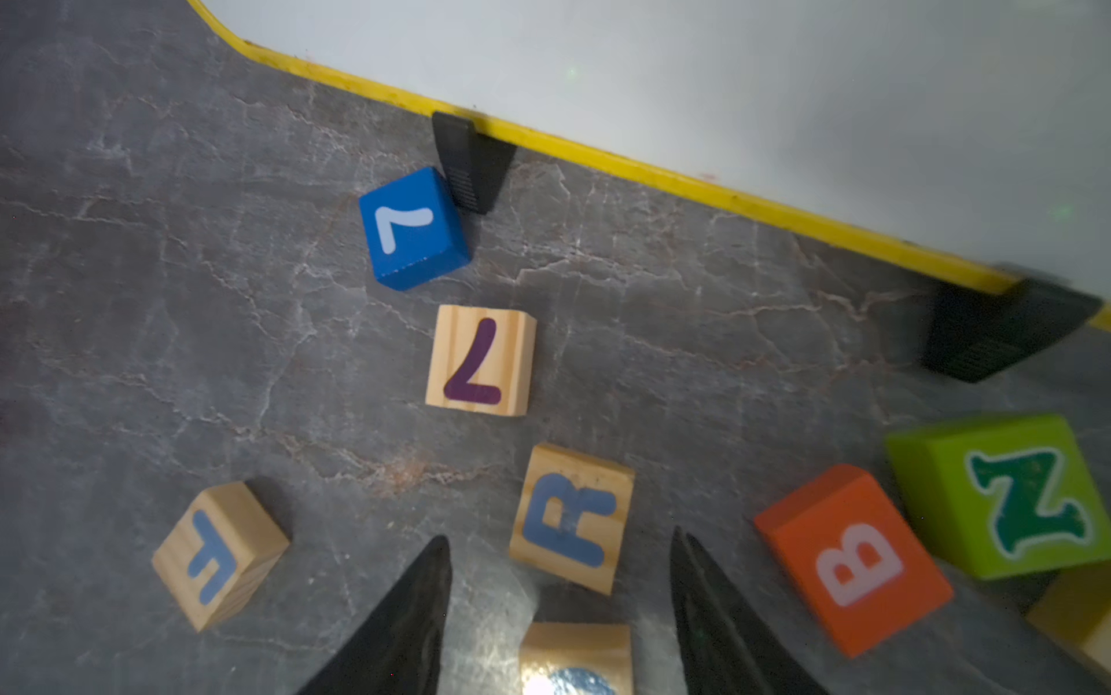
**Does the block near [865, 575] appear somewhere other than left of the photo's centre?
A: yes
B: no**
A

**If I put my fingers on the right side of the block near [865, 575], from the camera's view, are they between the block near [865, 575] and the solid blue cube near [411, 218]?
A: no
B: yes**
A

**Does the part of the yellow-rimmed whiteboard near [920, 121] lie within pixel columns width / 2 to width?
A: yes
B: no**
A

